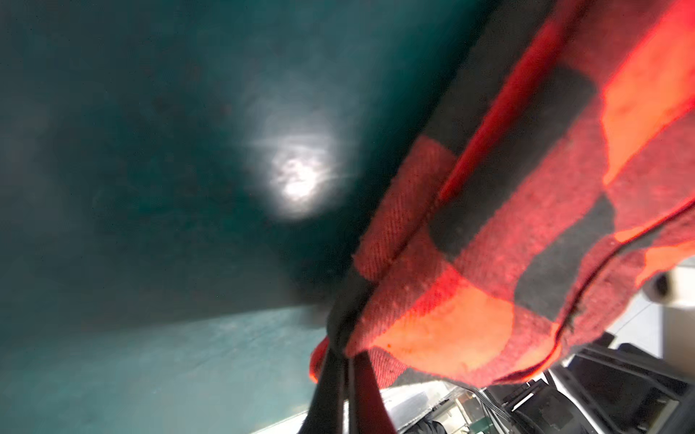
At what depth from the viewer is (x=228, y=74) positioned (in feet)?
0.133

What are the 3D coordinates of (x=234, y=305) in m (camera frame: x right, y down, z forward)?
(-0.036, 0.029, 0.080)

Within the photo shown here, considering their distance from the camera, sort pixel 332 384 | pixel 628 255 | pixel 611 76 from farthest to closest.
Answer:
1. pixel 628 255
2. pixel 332 384
3. pixel 611 76

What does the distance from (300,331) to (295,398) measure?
8.9cm

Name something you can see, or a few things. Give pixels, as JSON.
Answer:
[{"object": "shirt", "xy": [489, 232]}]

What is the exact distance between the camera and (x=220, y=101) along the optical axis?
4.3 cm

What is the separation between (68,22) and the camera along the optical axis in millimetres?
31

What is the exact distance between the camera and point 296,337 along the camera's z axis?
0.112 meters

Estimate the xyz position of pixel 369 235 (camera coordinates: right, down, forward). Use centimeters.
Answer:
(0.7, 0.7, 7.5)

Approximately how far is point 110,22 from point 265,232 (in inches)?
1.82

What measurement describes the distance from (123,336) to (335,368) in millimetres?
61

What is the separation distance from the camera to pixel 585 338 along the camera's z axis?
12.3 cm

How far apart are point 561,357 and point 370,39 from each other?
0.167 m

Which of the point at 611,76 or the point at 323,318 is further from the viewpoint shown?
the point at 323,318

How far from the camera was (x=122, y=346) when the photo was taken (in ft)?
0.231

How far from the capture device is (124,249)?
2.09 inches

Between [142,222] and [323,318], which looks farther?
[323,318]

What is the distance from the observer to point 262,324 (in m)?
0.094
